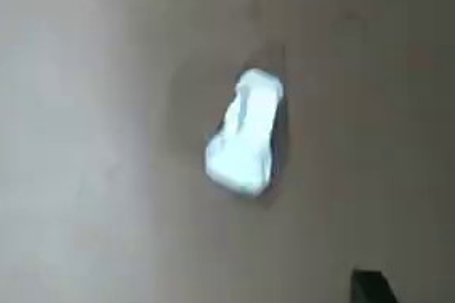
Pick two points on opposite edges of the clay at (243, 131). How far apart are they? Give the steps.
Actual size ≈ 5.9 cm
Edges: (236, 192), (251, 70)
Size in the image = √((251 − 236)² + (192 − 70)²) = 123 px
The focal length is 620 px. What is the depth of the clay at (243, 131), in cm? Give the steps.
Depth = focal length × actual size ÷ size in the image = 620 × 5.9 ÷ 123 = 29.7 cm
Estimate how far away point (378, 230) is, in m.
0.309
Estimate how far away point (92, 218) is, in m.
0.308
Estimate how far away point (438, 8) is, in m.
0.290
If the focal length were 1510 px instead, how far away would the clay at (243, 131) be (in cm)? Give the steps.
Depth = focal length × actual size ÷ size in the image = 1510 × 5.9 ÷ 123 = 72.4 cm
